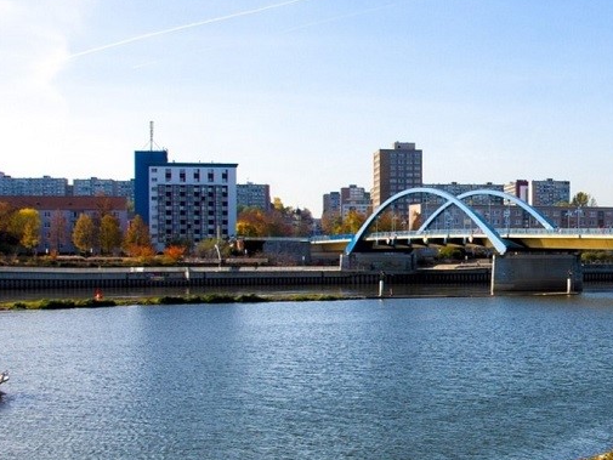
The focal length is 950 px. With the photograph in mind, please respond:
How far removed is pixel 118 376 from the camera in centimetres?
3740

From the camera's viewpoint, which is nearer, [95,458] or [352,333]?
[95,458]

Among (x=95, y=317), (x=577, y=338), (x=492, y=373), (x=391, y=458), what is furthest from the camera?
(x=95, y=317)

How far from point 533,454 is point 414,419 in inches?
201

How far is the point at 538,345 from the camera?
44.3 metres

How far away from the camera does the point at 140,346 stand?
4709 centimetres

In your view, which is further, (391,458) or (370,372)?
(370,372)

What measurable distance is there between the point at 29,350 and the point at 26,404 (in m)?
14.5

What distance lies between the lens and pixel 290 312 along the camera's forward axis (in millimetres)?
66663

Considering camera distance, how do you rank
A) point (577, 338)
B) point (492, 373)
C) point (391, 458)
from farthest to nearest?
point (577, 338)
point (492, 373)
point (391, 458)

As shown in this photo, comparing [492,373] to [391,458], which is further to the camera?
[492,373]

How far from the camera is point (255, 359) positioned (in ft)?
135

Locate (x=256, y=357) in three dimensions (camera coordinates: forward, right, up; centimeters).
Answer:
(4210, -213, -555)

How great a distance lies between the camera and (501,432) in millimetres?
25342

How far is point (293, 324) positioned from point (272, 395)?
82.4 feet

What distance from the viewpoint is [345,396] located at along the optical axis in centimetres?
3163

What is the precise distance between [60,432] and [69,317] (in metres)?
37.9

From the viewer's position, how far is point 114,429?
27728mm

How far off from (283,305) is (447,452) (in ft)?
166

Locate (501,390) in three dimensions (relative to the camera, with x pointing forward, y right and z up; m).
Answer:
(31.82, 6.59, -5.42)

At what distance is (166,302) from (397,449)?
52.4 m

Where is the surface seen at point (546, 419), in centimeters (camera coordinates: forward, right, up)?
(2680, 685, -541)

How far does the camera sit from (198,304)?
247 ft
